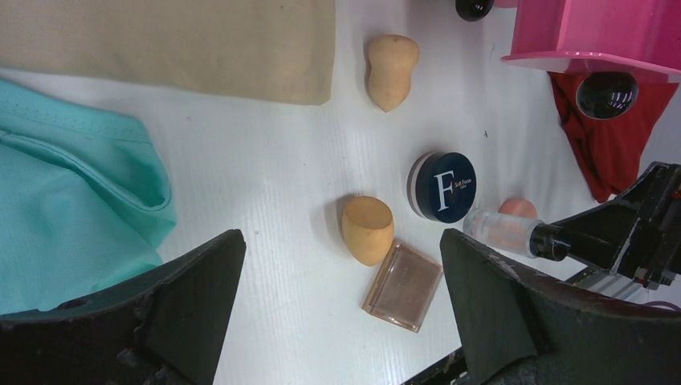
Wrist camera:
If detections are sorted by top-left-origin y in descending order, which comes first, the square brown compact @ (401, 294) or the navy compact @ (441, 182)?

the square brown compact

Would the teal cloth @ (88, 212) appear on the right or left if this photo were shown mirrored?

right

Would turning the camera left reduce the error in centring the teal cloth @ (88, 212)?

yes

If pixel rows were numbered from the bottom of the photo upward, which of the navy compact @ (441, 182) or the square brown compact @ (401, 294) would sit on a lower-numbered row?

the square brown compact

